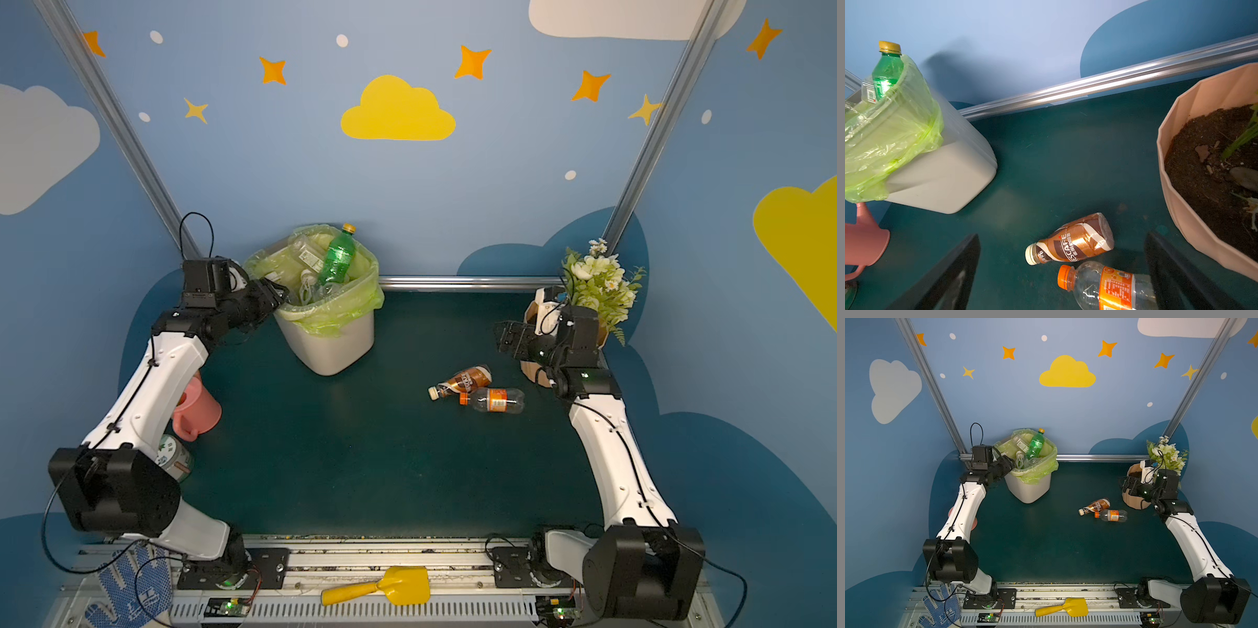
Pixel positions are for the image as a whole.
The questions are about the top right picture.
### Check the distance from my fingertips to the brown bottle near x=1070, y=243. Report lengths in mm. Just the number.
213

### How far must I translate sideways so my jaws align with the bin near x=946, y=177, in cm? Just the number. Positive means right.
-23.8

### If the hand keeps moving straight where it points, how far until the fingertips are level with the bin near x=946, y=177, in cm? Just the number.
25.3

